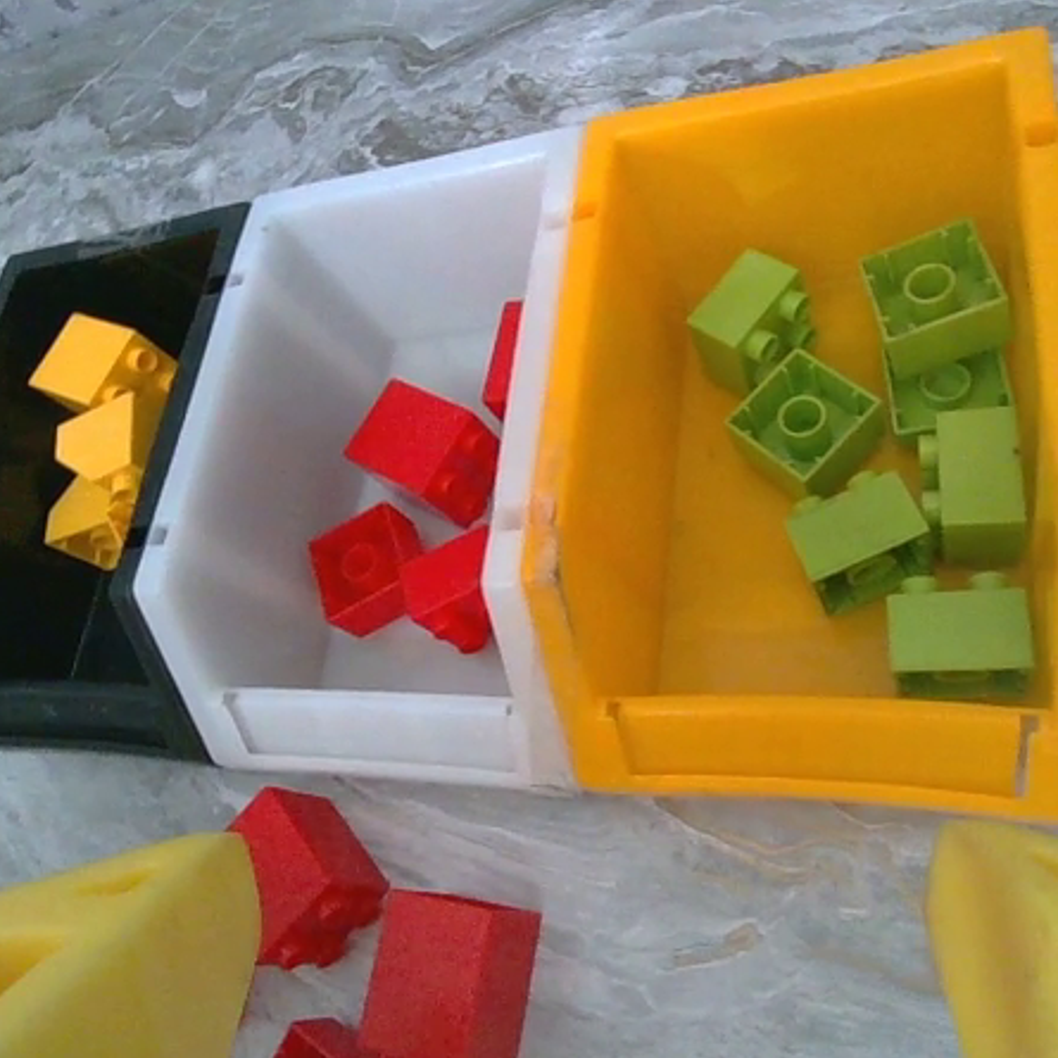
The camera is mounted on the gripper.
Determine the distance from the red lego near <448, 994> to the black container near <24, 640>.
21.9 centimetres.
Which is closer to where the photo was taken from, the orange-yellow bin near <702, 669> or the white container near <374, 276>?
The orange-yellow bin.
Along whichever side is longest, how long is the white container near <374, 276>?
18.3 centimetres.
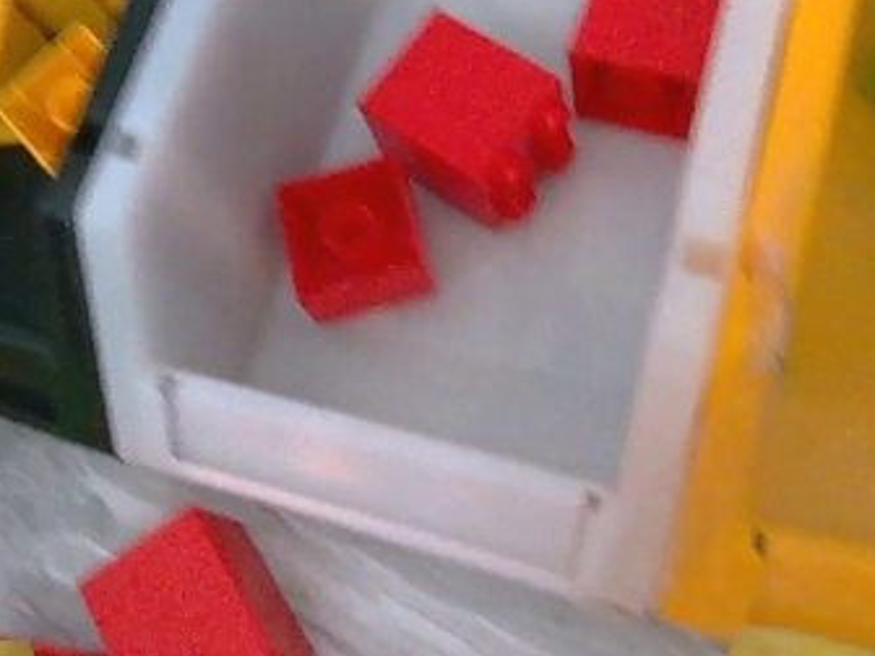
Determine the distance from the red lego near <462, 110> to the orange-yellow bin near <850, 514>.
12.2 centimetres.
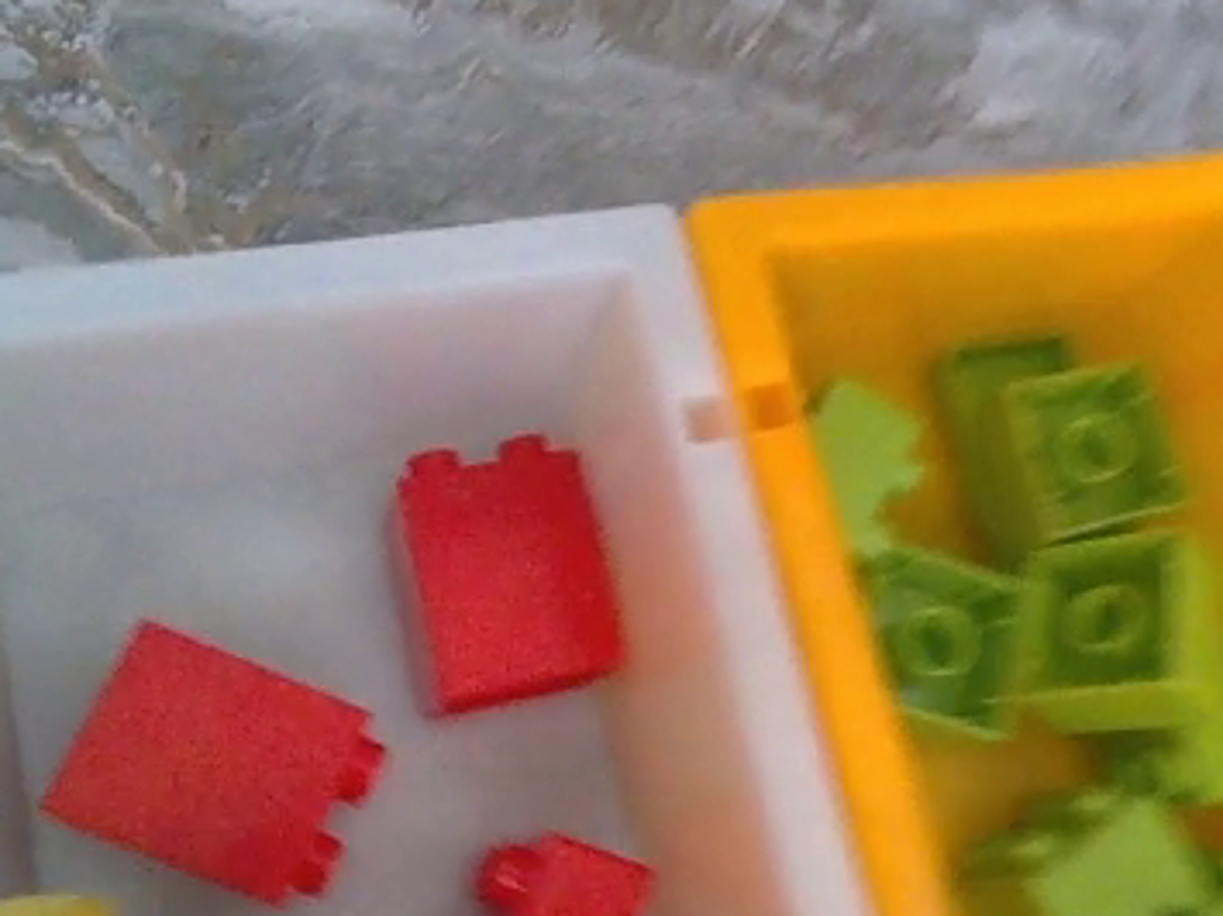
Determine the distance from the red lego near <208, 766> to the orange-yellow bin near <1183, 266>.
19.4 centimetres.
